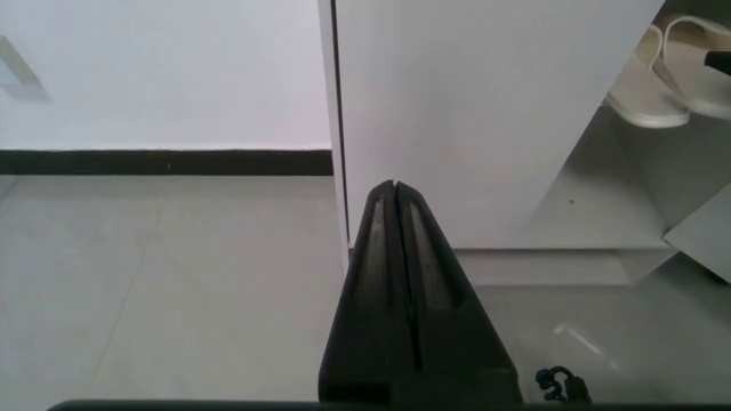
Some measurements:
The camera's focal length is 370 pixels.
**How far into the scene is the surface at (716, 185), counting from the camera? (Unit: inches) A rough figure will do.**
About 16 inches

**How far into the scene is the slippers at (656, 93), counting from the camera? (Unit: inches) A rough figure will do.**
About 13 inches

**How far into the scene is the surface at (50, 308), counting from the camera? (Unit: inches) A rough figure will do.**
About 22 inches

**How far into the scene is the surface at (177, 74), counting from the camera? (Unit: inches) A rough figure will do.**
About 22 inches

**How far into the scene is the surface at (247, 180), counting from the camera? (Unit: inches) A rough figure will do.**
About 27 inches

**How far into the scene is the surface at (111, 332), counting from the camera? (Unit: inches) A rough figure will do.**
About 21 inches

